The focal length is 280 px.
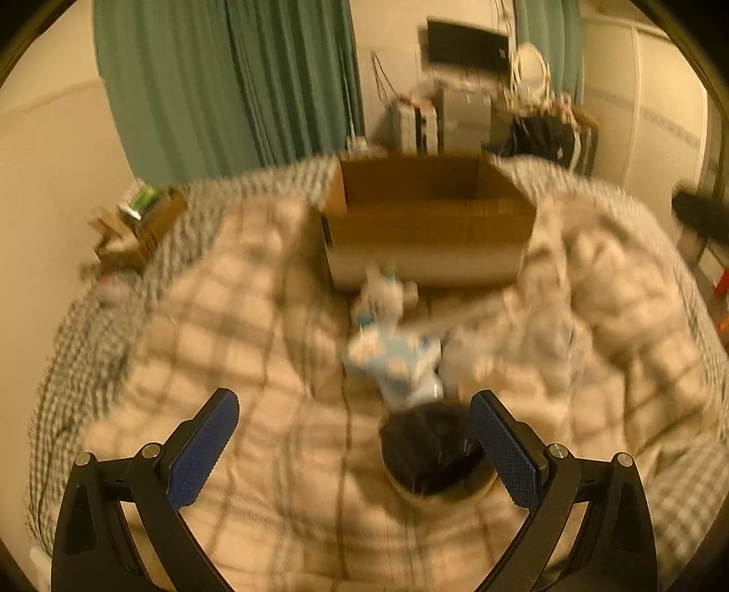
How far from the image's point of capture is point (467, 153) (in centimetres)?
34.3

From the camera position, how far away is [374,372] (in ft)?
0.741

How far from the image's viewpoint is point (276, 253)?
12.68 inches

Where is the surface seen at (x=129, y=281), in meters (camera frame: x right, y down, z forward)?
(-0.436, -0.059, 0.416)

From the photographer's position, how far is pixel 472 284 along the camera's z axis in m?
0.291

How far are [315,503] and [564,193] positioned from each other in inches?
19.73

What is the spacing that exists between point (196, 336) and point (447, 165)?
0.393 m

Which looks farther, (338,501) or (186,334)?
(186,334)

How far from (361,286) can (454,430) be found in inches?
7.30

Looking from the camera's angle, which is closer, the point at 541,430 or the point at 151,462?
the point at 151,462

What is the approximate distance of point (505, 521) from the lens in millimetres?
121

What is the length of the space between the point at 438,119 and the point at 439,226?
198.9 cm

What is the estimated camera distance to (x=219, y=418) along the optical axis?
0.087 metres

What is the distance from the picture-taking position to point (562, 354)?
14.7 cm

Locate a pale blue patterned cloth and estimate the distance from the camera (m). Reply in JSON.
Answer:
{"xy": [401, 364], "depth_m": 0.217}

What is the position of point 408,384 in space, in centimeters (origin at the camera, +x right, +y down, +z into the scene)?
(4.2, 5.5, 20.5)

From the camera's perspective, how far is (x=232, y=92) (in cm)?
143.9
